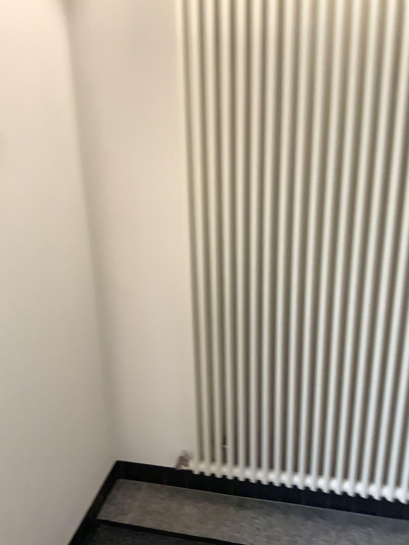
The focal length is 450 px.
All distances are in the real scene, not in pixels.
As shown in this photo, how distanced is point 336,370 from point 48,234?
1.07 meters

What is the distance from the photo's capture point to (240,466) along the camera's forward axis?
5.88 feet

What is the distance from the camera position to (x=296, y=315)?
1585 millimetres

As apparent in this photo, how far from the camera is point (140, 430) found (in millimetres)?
1950

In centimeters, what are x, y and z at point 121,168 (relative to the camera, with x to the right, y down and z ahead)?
(-30, -35, 163)

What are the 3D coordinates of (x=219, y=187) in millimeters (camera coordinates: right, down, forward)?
(52, -261, 1493)

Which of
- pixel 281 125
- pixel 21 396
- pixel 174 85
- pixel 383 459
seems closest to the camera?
pixel 21 396

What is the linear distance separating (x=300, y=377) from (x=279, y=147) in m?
0.82

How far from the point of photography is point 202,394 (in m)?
1.78

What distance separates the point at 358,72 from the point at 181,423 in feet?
4.77

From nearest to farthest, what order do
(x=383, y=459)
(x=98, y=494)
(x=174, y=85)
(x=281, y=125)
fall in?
1. (x=281, y=125)
2. (x=174, y=85)
3. (x=383, y=459)
4. (x=98, y=494)

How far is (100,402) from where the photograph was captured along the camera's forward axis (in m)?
1.80

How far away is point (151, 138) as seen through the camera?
1.57 m

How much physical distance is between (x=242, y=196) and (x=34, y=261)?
676mm

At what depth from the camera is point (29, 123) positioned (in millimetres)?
1264

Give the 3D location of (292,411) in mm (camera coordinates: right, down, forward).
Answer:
(328, 538, 1688)

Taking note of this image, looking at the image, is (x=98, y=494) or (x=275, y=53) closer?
(x=275, y=53)

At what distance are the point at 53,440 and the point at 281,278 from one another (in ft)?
3.00

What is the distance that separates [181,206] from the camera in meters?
1.61

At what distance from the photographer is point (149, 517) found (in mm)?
1811

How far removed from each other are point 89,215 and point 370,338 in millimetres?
1093

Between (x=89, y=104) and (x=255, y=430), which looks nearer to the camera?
(x=89, y=104)

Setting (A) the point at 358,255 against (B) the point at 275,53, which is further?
(A) the point at 358,255
